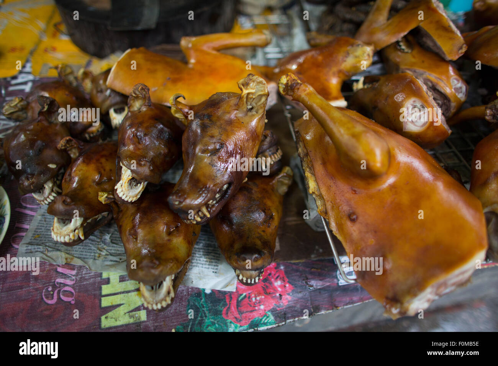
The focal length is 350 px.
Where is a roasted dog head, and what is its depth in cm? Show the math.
Position in the image: (217, 147)
Edges: (185, 220), (250, 74)
Size in the image = sqrt((250 - 185)**2 + (220 - 74)**2) = 160 px
Physical size ~ 20.8 cm
Distance from the camera = focal length * physical size / size in the image = 350 * 20.8 / 160 = 45.5 cm
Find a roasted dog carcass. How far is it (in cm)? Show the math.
Position in the image: (388, 205)
Edges: (283, 78), (454, 287)
Size in the image = sqrt((454 - 283)**2 + (287 - 78)**2) = 270 px
Physical size ~ 33.3 cm
Distance from the camera = focal length * physical size / size in the image = 350 * 33.3 / 270 = 43.2 cm
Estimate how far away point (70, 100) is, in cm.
64.6
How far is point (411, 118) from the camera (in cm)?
53.5
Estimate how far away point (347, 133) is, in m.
0.429
